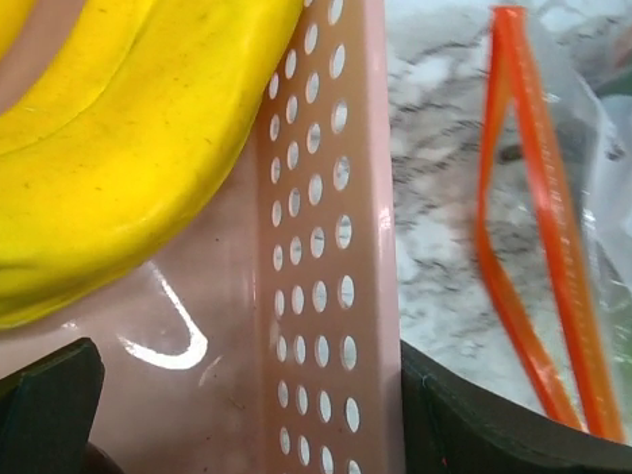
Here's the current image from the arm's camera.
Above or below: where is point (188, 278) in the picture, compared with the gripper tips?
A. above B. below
A.

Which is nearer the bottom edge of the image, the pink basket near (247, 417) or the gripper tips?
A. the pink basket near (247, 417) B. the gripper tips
A.

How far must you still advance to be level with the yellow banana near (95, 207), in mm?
18 mm.

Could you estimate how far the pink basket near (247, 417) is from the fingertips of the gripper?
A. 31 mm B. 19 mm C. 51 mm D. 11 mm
C.

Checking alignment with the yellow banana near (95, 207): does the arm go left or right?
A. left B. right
A.

